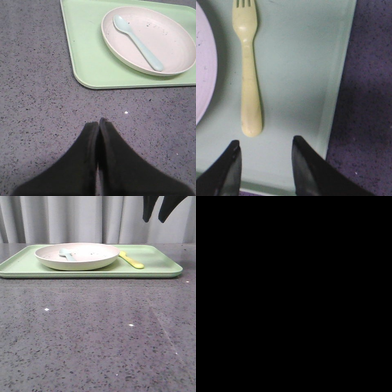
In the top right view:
The fingertips would draw even with the yellow fork located at x=247, y=72 after a forward move of 116 millimeters.
In the gripper's frame, the yellow fork located at x=247, y=72 sits relative to its pointing line, up or down, at 18 millimeters up.
The lateral offset of the yellow fork located at x=247, y=72 from the gripper fingertips is 22 millimeters left.
